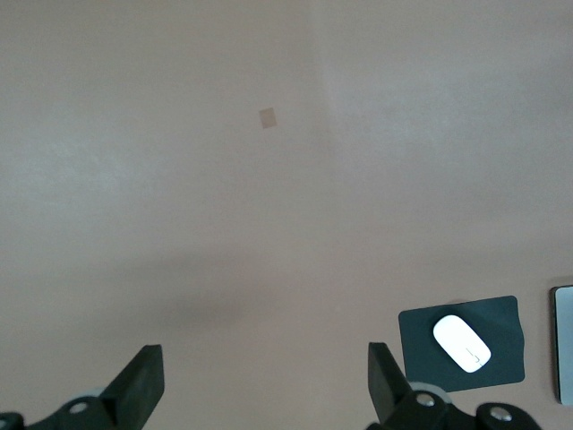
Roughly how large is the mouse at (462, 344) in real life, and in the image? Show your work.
Physical size ≈ 10.7 cm
Endpoints: (440, 320), (482, 366)
Size in the image = √((482 - 440)² + (366 - 320)²) = 62 px
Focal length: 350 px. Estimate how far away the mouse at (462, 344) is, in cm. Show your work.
Depth = focal length × physical size / size in the image = 350 × 10.7 / 62 = 60.4 cm
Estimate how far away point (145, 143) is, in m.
0.57
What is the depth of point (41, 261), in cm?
59.9
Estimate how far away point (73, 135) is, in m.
0.57
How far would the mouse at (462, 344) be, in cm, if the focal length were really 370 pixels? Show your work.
Depth = focal length × physical size / size in the image = 370 × 10.7 / 62 = 63.9 cm
